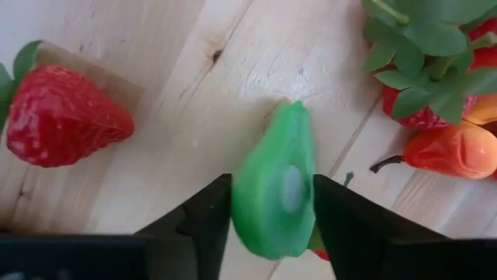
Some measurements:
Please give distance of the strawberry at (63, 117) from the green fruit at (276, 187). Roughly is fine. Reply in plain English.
The 3D distance between the strawberry at (63, 117) and the green fruit at (276, 187) comes to 3 inches.

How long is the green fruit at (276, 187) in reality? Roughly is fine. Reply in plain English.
At full length, the green fruit at (276, 187) measures close to 2 inches.

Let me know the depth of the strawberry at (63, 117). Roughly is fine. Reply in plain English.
The strawberry at (63, 117) is at a depth of 3 inches.

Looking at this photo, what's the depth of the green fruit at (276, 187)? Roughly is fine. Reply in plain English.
The range from the camera to the green fruit at (276, 187) is 4 inches.

